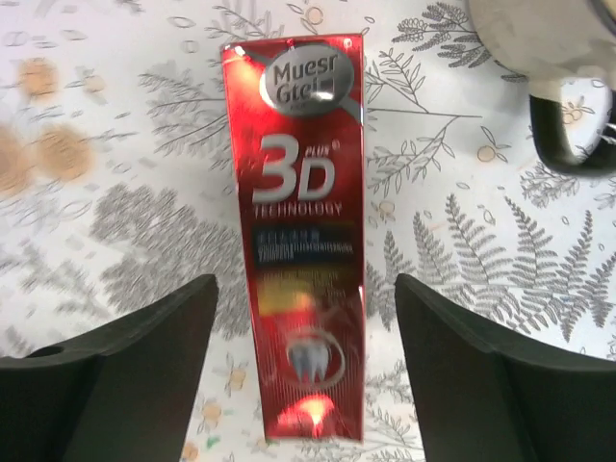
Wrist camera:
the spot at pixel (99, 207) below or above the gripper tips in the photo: above
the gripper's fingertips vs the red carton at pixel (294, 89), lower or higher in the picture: lower
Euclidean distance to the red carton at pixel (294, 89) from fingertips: 3.1 inches
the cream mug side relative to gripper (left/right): right
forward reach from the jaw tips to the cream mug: 1.6 inches
